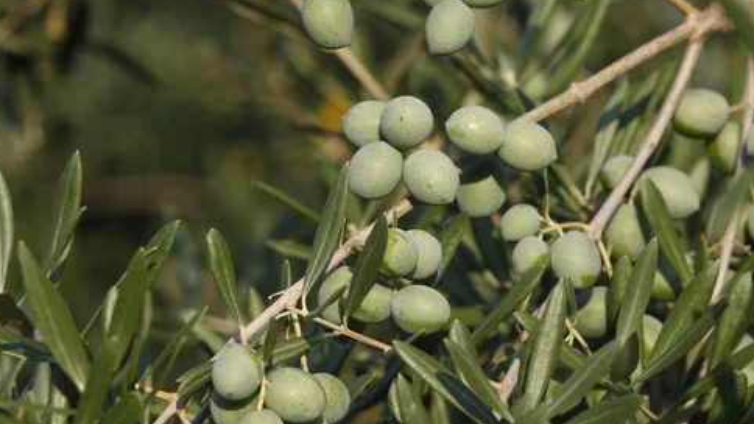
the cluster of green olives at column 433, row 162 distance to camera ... 50.6 cm
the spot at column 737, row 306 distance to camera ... 52.9 cm
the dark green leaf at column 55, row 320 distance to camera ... 46.7 cm
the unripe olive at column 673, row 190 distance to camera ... 56.4 cm
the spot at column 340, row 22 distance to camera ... 51.2 cm
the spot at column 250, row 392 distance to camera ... 47.1 cm
